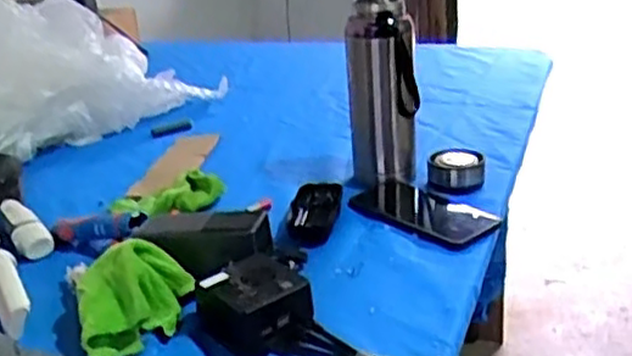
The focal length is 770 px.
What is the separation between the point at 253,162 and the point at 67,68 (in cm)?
30.3

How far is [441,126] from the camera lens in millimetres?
1071

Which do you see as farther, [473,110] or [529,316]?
[529,316]

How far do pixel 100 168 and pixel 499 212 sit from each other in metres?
0.53

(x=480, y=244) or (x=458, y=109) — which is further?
(x=458, y=109)

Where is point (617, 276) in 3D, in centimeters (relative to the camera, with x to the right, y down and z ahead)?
(68.5, 22.2, 174.7)

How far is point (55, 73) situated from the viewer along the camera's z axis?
106.5cm

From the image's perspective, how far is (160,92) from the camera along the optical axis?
1.17 meters

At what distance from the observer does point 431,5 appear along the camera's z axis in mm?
2577

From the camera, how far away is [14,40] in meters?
1.06

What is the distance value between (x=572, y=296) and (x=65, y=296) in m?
1.29

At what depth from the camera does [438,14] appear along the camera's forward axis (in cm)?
246.4

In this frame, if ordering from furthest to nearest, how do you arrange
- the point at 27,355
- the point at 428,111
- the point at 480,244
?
the point at 428,111, the point at 480,244, the point at 27,355

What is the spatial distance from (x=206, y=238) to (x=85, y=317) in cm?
13.6

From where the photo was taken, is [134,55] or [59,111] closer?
[59,111]

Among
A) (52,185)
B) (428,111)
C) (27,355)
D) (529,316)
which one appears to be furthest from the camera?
(529,316)

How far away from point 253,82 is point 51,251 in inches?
23.85

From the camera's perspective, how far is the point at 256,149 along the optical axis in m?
1.06

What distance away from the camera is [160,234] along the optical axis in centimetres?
74.2

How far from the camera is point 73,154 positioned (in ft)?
3.53

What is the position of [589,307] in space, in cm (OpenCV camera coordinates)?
(59.9, 28.3, 168.2)

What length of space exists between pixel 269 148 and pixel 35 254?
14.56 inches

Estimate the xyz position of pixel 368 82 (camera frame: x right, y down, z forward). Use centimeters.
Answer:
(6.0, -11.0, 88.5)
